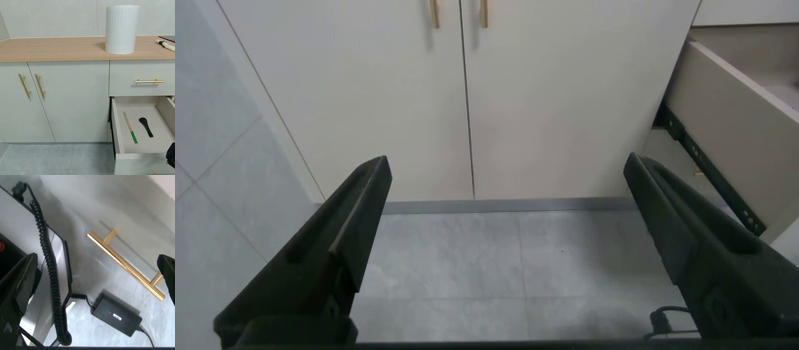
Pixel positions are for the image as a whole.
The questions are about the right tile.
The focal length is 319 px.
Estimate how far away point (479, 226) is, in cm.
98.4
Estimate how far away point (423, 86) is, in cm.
65.5
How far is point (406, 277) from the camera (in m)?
0.86
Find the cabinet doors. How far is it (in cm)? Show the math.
Pixel: (565, 88)
Edges: (468, 99), (661, 99)
Size in pixels = 661 − 468 = 193 px
Actual size ≈ 41.7 cm
Depth = focal length × actual size ÷ size in pixels = 319 × 41.7 ÷ 193 = 68.9 cm
